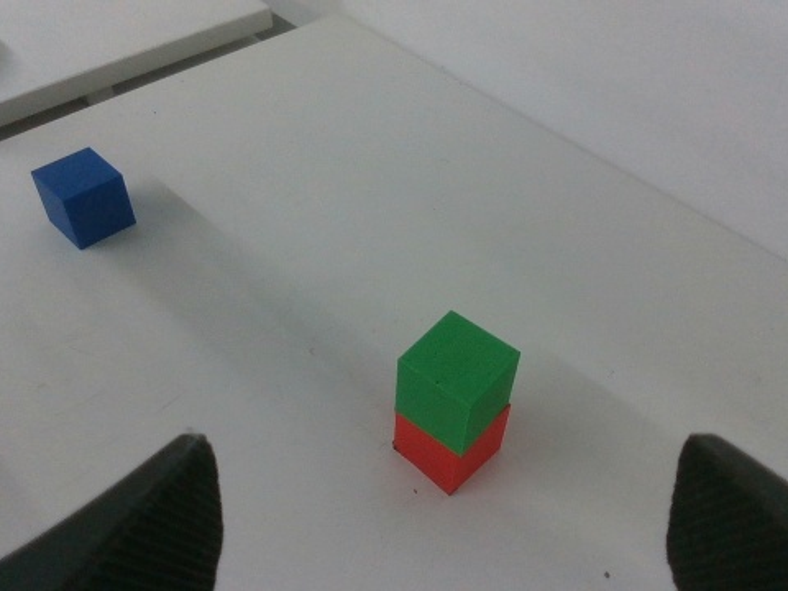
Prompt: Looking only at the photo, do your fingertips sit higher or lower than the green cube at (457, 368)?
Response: The fingertips are lower in the photo.

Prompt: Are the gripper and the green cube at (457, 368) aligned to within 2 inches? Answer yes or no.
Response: no

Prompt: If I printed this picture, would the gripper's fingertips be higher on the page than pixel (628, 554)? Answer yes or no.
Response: Yes.

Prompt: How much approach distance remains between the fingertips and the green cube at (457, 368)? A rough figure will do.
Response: Looking down the gripper's axis, the fingertips are behind the green cube at (457, 368) by 27 centimeters.

